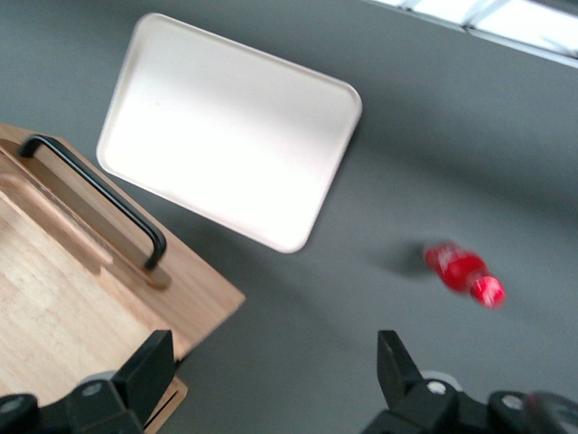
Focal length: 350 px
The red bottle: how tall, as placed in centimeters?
Approx. 17.3 cm
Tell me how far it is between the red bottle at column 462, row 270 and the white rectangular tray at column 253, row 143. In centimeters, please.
Approx. 34.7 cm
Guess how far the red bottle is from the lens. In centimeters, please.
Approx. 39.6 cm
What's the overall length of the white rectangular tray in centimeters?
Approx. 39.0 cm
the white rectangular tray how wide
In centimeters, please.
Approx. 27.4 cm
